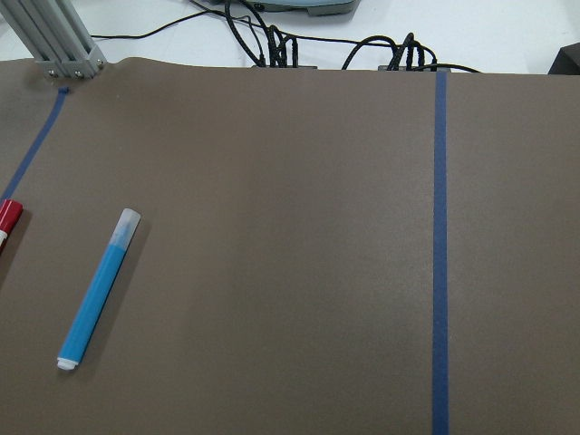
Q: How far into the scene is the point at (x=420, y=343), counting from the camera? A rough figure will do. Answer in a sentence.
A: Along the camera's viewing axis, the point at (x=420, y=343) is 12 inches out.
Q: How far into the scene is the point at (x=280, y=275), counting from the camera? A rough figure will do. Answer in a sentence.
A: Along the camera's viewing axis, the point at (x=280, y=275) is 13 inches out.
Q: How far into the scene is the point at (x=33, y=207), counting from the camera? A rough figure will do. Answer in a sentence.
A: Along the camera's viewing axis, the point at (x=33, y=207) is 15 inches out.
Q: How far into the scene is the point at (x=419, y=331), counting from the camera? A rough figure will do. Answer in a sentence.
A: Along the camera's viewing axis, the point at (x=419, y=331) is 12 inches out.
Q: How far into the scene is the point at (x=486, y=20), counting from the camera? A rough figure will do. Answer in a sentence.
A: Along the camera's viewing axis, the point at (x=486, y=20) is 24 inches out.
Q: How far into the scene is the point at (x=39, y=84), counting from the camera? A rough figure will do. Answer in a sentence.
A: Along the camera's viewing axis, the point at (x=39, y=84) is 19 inches out.
